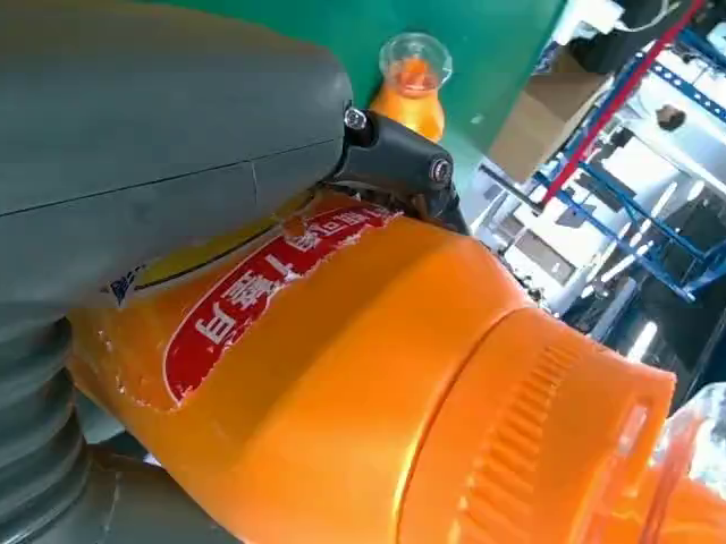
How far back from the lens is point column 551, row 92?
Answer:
0.900m
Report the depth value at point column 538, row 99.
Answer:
0.892m
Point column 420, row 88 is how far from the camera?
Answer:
0.425m
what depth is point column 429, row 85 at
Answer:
0.426m
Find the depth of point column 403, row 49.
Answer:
0.427m
